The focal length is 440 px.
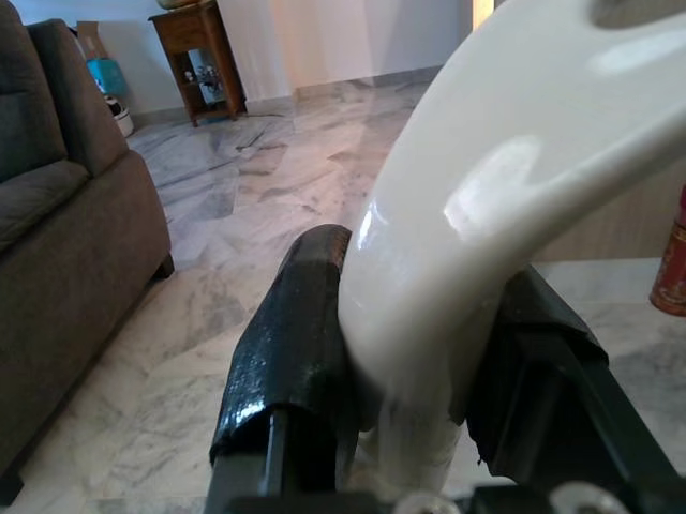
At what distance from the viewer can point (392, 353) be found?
6.0cm

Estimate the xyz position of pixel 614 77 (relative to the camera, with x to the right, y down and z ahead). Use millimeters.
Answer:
(34, -22, 55)

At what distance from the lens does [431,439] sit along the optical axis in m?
0.074

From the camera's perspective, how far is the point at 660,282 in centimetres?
103.0

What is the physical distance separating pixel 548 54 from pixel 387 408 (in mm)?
56

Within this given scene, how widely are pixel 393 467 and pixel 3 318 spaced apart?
3.564 ft

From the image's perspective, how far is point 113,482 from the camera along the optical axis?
0.973 metres

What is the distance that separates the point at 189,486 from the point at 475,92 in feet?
3.529

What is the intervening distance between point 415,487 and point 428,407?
24mm

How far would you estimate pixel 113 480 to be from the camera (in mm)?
978

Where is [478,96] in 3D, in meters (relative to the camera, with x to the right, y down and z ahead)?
(0.021, -0.024, 0.068)

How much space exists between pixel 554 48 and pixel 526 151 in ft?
0.047

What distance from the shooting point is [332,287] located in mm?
69

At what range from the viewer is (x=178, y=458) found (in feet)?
3.246

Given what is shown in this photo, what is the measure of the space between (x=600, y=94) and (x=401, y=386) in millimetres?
47

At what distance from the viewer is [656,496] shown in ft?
0.278

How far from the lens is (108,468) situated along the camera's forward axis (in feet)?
3.292

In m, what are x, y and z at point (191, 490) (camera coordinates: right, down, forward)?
(-0.326, 0.509, 0.925)
